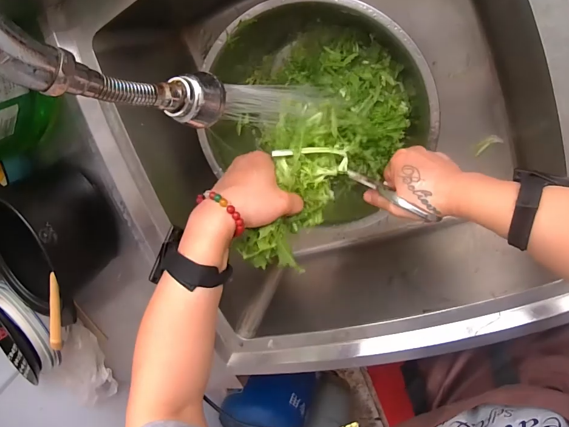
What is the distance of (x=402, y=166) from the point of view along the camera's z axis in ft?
1.225

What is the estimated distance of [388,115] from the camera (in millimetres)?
541

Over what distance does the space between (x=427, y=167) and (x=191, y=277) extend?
255 millimetres

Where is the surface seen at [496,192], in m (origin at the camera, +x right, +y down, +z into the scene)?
(0.196, -0.018, 0.306)

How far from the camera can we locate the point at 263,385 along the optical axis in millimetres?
1234

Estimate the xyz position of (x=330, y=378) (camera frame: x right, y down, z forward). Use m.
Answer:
(0.204, 0.766, 1.604)

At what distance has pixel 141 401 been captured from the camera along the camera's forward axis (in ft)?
0.986

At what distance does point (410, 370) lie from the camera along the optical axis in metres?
0.599

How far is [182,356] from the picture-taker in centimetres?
31.8

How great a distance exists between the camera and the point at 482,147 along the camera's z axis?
57.8cm

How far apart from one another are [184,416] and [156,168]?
0.410 m

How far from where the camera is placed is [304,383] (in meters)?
1.322

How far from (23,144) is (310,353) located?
0.579 metres

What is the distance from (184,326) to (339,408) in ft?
4.899

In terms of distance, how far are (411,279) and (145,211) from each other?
41.8 centimetres

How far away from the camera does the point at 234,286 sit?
64.2 centimetres

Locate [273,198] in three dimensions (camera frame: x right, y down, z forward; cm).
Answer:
(-1.2, -1.6, 38.5)
